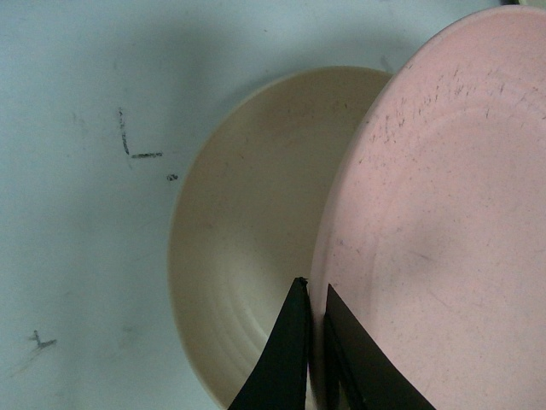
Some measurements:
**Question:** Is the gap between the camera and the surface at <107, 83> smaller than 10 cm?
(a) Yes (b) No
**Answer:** b

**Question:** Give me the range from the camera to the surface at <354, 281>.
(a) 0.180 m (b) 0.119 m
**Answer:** b

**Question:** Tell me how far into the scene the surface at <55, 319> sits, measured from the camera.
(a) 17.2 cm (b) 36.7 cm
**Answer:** a

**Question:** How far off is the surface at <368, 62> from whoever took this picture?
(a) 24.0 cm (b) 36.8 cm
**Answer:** a

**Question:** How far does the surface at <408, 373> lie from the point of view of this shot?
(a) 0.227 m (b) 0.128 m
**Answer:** b

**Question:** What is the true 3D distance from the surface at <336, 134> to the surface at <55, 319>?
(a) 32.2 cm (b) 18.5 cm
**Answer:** b

